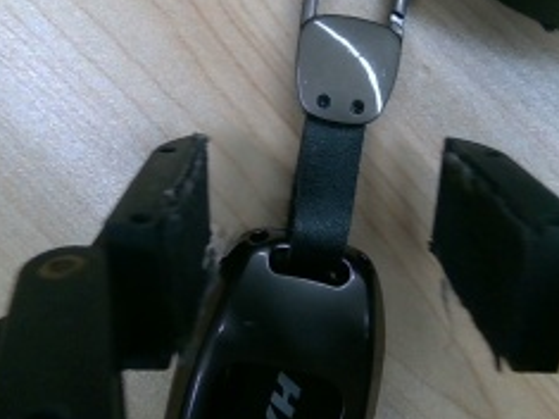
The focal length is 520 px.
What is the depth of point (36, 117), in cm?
11.1
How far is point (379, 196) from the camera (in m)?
0.114
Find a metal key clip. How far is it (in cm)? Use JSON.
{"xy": [348, 46], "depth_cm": 10.1}
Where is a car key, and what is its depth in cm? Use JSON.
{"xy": [277, 379], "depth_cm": 8.6}
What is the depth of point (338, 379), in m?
0.086
